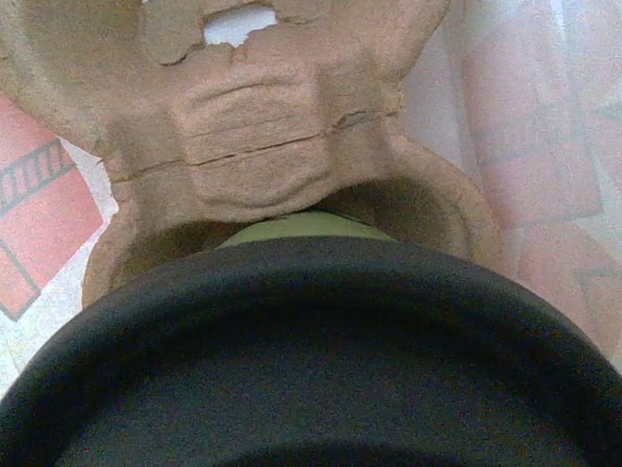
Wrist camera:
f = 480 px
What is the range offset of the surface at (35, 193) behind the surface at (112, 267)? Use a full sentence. The distance from the camera to the surface at (35, 193) exceeds that to the surface at (112, 267) by 3.7 cm.
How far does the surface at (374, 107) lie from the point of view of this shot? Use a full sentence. The range from the camera to the surface at (374, 107) is 11.6 cm.
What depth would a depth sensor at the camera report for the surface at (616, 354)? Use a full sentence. The photo places the surface at (616, 354) at a depth of 17.1 cm.
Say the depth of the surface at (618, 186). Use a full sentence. The surface at (618, 186) appears at a camera distance of 15.7 cm.
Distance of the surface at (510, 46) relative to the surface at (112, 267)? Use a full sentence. The distance separating the surface at (112, 267) and the surface at (510, 46) is roughly 13.2 cm.
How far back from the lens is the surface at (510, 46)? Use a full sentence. Along the camera's viewing axis, the surface at (510, 46) is 14.7 cm out.
